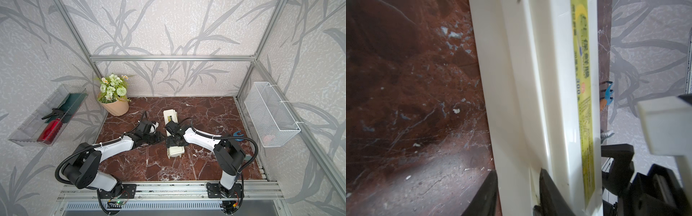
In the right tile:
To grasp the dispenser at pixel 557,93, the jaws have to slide right.
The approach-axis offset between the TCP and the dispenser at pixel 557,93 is 0.5 inches.
